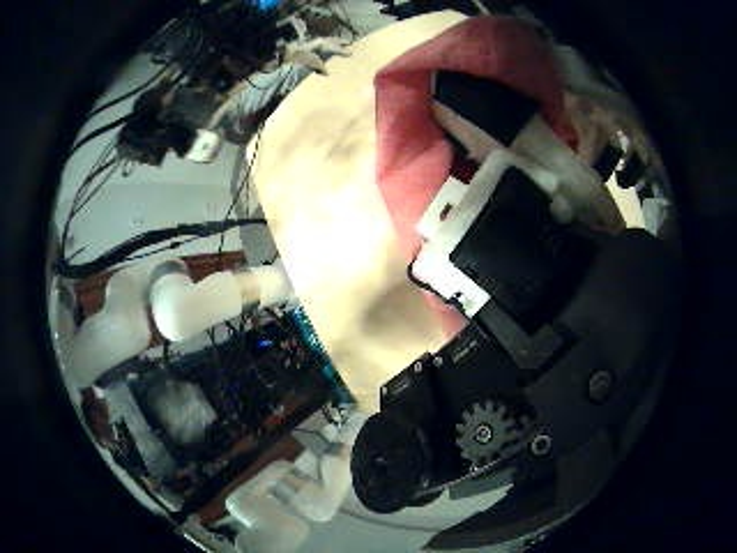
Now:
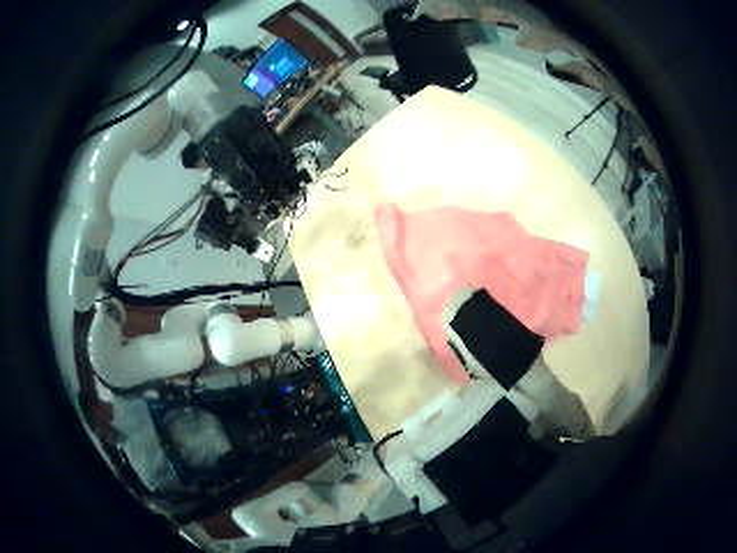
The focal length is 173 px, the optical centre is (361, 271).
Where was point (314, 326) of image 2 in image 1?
[284, 275]
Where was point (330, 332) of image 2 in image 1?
[305, 280]
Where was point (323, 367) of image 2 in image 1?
[298, 323]
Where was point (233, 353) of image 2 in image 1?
[179, 322]
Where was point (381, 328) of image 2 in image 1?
[373, 276]
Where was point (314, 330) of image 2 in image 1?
[285, 281]
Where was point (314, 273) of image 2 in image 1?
[283, 200]
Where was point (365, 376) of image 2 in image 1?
[350, 337]
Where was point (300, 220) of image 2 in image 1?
[267, 136]
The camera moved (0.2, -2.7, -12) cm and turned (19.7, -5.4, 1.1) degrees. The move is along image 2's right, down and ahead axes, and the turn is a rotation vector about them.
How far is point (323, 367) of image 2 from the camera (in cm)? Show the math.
Match in image 1: (298, 323)
Lens distortion: too large to triangulate
Estimated depth ~ 50.6 cm
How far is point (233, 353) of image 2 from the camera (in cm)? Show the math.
Match in image 1: (179, 322)
Lens distortion: too large to triangulate
Estimated depth ~ 28.4 cm
